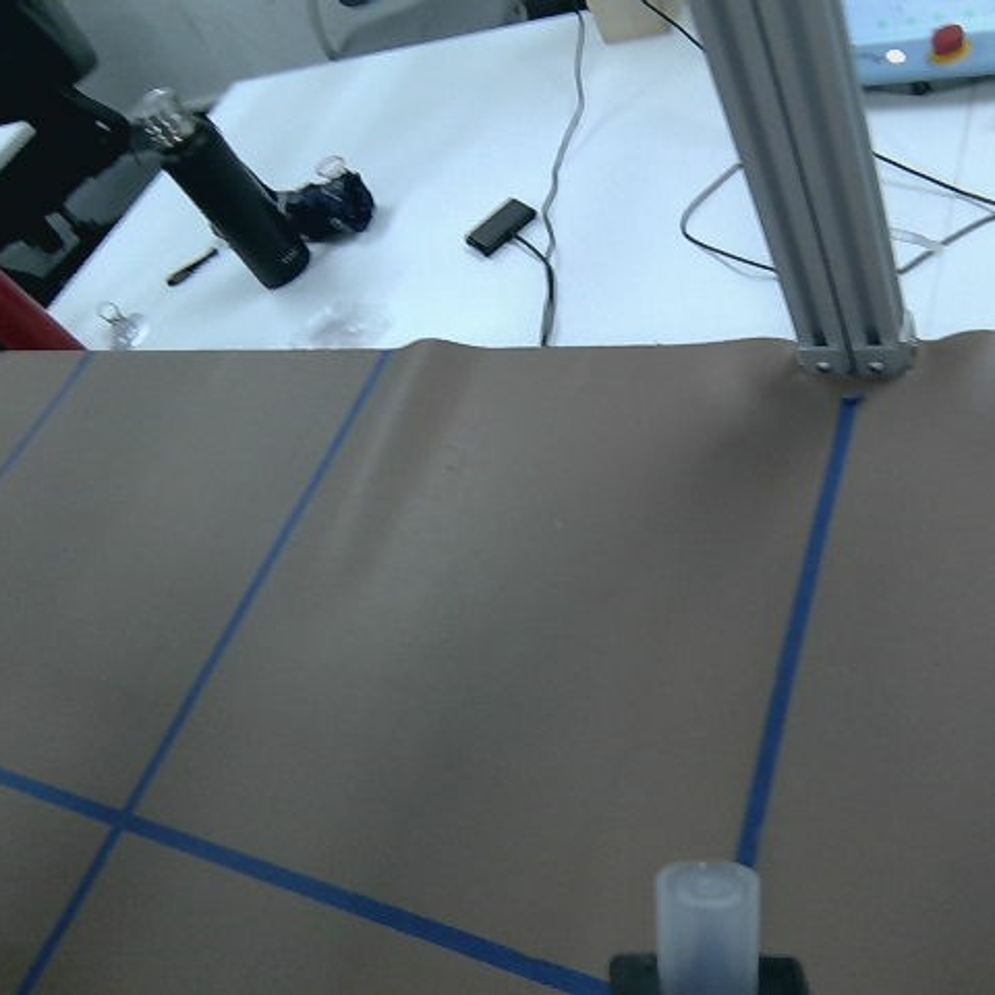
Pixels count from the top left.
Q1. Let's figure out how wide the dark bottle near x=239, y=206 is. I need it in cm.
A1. 6.5

